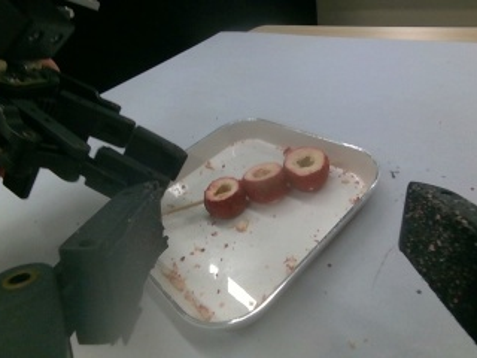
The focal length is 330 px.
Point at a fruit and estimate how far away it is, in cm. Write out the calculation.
Position in the image: (264, 182)
Edge pixels: (245, 189), (285, 176)
Apparent span = √((285 − 245)² + (189 − 176)²) = 42 px
True span ≈ 2.7 cm
Distance = focal length × true span / apparent span = 330 × 2.7 / 42 = 21.2 cm
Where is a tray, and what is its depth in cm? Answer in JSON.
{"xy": [231, 261], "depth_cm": 18.9}
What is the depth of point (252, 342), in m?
0.153
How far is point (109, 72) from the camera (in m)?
1.006
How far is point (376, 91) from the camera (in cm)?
30.5
